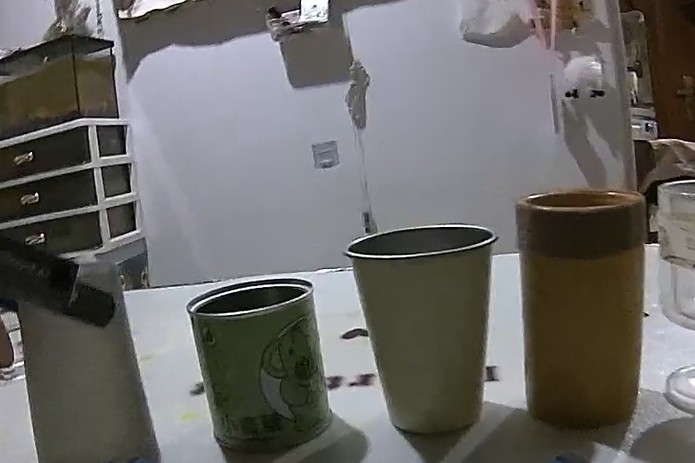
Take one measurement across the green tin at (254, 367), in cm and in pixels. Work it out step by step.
Physical span ~ 6.9 cm
Edges: (203, 375), (321, 358)
Span in the image = sqrt((321 - 203)**2 + (375 - 358)**2) = 119 px
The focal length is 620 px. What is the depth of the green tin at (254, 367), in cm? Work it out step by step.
Distance = focal length * physical span / span in the image = 620 * 6.9 / 119 = 35.9 cm
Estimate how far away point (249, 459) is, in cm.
34.0
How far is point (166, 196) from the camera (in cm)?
143.8
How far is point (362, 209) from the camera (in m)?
1.378
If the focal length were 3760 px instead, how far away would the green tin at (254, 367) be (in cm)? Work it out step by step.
Distance = focal length * physical span / span in the image = 3760 * 6.9 / 119 = 218.0 cm
